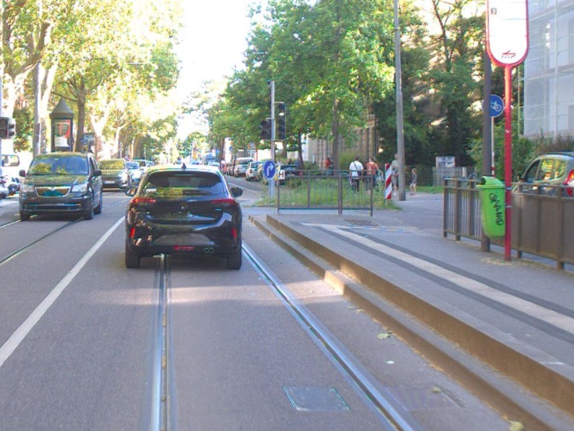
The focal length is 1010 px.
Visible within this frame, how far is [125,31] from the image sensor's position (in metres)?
43.3

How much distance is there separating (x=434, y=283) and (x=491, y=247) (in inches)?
189

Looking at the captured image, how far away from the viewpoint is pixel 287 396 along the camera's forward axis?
6.75 metres

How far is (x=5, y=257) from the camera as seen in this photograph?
1582 centimetres

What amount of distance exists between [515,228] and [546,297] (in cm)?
387

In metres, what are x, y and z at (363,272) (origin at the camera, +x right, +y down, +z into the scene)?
(0.89, 0.63, 12.07)

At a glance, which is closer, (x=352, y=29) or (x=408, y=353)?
(x=408, y=353)

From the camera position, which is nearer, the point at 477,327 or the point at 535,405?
the point at 535,405

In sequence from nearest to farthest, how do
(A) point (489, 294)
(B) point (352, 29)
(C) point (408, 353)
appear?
1. (C) point (408, 353)
2. (A) point (489, 294)
3. (B) point (352, 29)

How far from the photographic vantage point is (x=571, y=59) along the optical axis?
35.5 metres

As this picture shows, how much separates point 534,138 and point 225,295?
86.8 ft

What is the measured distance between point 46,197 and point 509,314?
1927 centimetres

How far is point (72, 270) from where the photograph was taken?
13.7 m

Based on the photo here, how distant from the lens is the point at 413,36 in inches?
2475

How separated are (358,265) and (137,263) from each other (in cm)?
334

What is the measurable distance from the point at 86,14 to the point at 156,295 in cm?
3702

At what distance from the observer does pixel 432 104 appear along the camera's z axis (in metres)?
67.5

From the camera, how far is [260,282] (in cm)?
1301

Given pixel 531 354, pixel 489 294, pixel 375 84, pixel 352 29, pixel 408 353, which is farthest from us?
pixel 375 84

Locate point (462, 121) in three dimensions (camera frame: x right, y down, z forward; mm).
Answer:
(10646, -5486, 62738)

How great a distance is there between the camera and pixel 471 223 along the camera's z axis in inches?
633

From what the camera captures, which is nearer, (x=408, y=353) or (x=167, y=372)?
(x=167, y=372)

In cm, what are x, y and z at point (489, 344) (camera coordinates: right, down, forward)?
(144, 87, 742)
